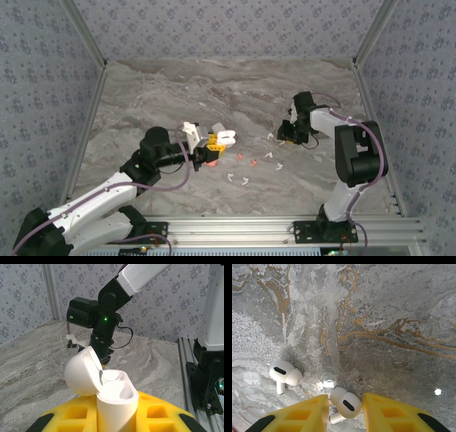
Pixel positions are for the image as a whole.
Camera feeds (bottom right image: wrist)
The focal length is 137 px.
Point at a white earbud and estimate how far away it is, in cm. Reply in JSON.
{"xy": [344, 404], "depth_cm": 8.6}
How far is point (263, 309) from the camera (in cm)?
9.9
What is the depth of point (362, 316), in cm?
7.8
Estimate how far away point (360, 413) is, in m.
0.099
